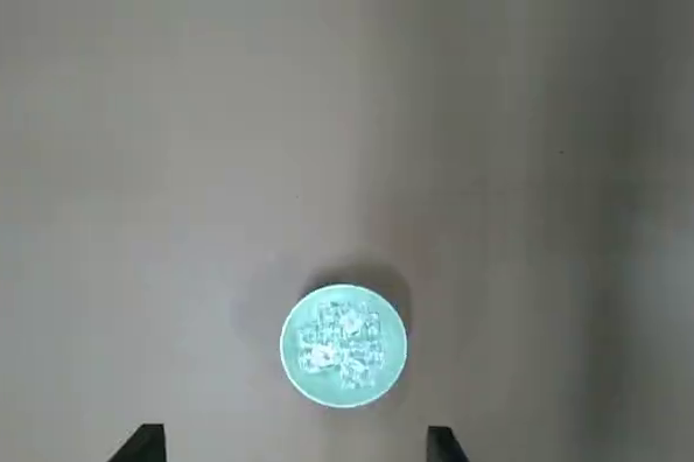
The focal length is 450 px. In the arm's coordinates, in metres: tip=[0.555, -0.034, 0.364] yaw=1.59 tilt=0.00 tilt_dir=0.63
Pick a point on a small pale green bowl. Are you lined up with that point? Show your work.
Small pale green bowl: pixel (324, 390)
Going straight down, the gripper lands at: (319, 293)
Error right in the image ≈ 0.006 m
Error up in the image ≈ -0.110 m
Image right, in the arm's axes = (cos(yaw), sin(yaw)) = (cos(1.59), sin(1.59)) = (-0.019, 1.000)
Image up, in the arm's axes = (-sin(yaw), cos(yaw)) = (-1.000, -0.019)
Move = error right × image right + error up × image up = 0.006 × (-0.019, 1.000) + (-0.110) × (-1.000, -0.019) = (0.110, 0.008) m
New position = tip + move = (0.555, -0.034) + (0.110, 0.008) = (0.665, -0.026) m
Distance to move = √(0.110² + 0.008²) = 0.110 m
Lined up (within 0.02 m)? 0.110 ≥ 0.02, so no
